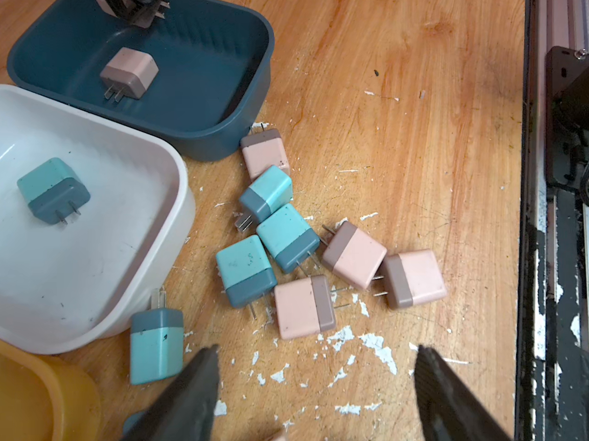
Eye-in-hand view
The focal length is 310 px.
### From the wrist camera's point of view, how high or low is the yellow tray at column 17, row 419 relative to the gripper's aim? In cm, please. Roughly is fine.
down 17

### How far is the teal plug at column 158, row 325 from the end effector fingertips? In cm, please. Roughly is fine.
18

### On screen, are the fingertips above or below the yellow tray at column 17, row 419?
above

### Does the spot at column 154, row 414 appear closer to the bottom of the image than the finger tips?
yes

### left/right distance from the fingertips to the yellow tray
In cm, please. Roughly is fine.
left 22

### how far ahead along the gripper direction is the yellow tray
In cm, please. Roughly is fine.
7

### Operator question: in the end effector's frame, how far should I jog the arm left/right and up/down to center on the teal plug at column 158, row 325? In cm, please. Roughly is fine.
left 11; down 10

